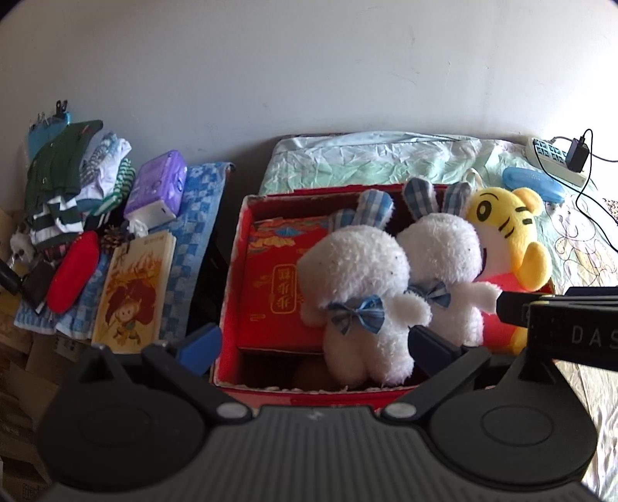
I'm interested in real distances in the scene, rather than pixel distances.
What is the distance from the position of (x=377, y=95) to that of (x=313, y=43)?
0.168 m

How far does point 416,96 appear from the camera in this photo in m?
0.497

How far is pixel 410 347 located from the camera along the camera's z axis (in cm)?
13.0

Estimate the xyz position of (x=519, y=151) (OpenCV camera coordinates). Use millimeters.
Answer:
(466, -242, 512)

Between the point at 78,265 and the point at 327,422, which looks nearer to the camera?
the point at 327,422

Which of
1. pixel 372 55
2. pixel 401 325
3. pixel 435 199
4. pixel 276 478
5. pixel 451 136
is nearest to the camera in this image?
pixel 276 478

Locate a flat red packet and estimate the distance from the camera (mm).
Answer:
[278,285], 253 mm

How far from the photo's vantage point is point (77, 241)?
1.368ft

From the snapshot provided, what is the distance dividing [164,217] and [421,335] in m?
0.491

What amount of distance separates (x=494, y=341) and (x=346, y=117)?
0.516 meters

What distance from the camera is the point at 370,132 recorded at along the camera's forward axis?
54.1cm

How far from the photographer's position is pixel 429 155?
1.659 feet

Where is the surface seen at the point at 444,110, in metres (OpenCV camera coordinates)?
(0.269, -0.311, 0.512)

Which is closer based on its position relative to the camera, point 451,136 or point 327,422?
point 327,422

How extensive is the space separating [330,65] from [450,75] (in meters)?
0.241

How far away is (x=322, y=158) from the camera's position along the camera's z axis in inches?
20.41

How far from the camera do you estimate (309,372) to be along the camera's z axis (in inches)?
8.93

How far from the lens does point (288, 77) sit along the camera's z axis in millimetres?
488
